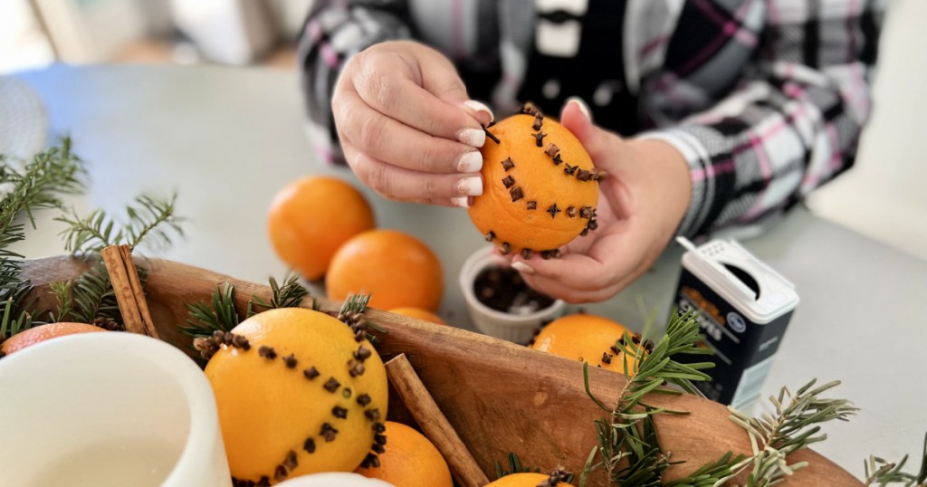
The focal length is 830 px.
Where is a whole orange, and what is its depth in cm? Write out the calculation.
Position in the image: (298, 396)
Endpoints: (206, 377), (385, 412)
Span in the image = sqrt((385 - 206)^2 + (412 - 377)^2) = 182 px
Physical span ≈ 7.4 cm
Distance = focal length * physical span / span in the image = 830 * 7.4 / 182 = 33.7 cm
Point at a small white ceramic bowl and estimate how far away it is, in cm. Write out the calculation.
Position in the image: (498, 317)
Endpoints: (462, 267), (533, 335)
Span in the image = sqrt((533 - 462)^2 + (335 - 267)^2) = 98 px
Physical span ≈ 6.8 cm
Distance = focal length * physical span / span in the image = 830 * 6.8 / 98 = 57.6 cm
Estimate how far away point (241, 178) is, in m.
0.775
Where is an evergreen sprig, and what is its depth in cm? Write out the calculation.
Position in the image: (787, 431)
Endpoints: (731, 476), (839, 383)
Span in the image = sqrt((839 - 731)^2 + (476 - 383)^2) = 143 px
Physical span ≈ 6.0 cm
Distance = focal length * physical span / span in the image = 830 * 6.0 / 143 = 34.8 cm
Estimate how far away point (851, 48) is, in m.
0.709
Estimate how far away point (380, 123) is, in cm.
48.9
